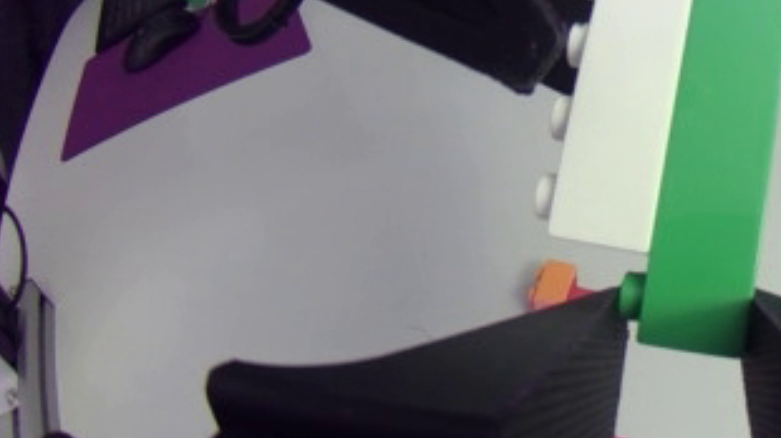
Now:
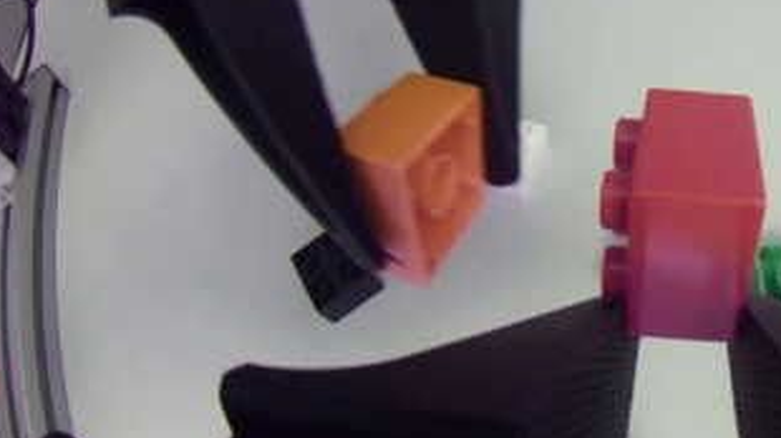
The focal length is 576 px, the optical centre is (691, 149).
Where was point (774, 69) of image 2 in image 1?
hidden
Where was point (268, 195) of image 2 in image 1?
hidden
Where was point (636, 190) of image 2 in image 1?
moved
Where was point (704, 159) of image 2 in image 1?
moved
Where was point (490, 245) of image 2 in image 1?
out of view
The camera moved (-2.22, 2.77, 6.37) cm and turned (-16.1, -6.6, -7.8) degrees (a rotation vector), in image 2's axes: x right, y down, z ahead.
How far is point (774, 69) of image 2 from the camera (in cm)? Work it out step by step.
Same point in image 1: hidden, so can't triangulate
Depth by eye ≈ 32.8 cm
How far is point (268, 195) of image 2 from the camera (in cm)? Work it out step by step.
Same point in image 1: hidden, so can't triangulate
Depth by eye ≈ 23.6 cm
